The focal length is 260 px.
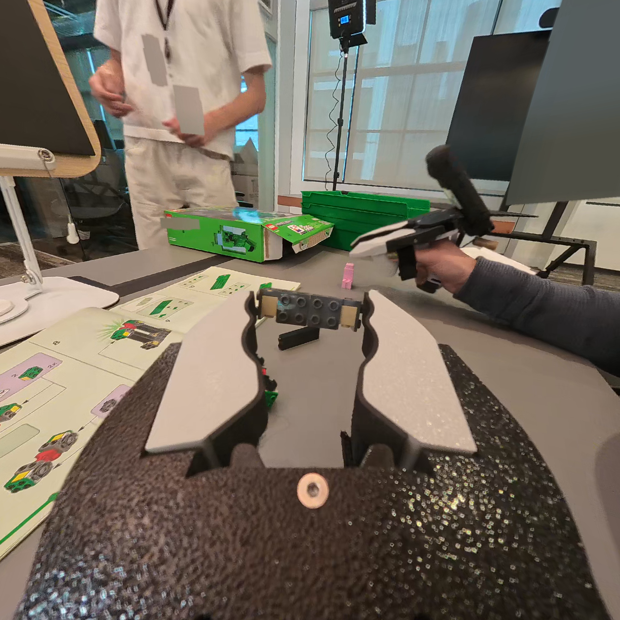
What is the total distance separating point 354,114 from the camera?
3730mm

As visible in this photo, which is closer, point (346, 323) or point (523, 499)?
point (523, 499)

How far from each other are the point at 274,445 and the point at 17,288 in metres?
0.418

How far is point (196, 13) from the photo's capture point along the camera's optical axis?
720 mm

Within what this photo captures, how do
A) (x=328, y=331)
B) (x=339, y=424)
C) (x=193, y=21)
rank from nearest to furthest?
(x=339, y=424) → (x=328, y=331) → (x=193, y=21)

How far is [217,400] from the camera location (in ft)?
0.233

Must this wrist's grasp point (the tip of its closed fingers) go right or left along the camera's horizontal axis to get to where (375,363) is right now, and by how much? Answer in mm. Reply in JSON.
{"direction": "right", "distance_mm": 21}

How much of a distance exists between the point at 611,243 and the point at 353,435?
4.601m

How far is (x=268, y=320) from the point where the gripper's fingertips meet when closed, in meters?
0.194

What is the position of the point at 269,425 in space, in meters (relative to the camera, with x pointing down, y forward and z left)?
(0.086, 0.194, 0.030)

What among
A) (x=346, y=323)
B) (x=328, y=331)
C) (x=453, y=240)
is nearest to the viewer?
(x=346, y=323)

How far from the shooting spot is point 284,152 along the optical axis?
410.3 cm

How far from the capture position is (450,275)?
355mm

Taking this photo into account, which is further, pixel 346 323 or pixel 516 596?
pixel 346 323

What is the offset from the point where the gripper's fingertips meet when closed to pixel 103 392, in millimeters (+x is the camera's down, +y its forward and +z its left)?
(73, 60, 162)

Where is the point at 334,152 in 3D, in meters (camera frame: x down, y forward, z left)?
(-2.421, 4.001, -0.380)

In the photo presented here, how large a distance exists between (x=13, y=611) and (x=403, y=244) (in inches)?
15.77

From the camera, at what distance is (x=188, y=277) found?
1.444 ft

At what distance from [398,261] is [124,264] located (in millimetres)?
473

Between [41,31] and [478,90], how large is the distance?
284.1cm

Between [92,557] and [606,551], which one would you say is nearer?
[92,557]

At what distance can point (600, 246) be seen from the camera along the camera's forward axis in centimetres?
310.0

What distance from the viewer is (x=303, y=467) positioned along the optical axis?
16.8 cm

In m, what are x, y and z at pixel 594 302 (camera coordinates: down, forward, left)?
(-0.009, 0.294, -0.322)

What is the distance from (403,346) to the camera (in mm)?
91

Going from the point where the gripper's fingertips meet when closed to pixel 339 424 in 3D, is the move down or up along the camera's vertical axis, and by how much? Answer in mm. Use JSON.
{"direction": "down", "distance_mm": 96}

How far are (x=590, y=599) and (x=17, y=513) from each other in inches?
8.86
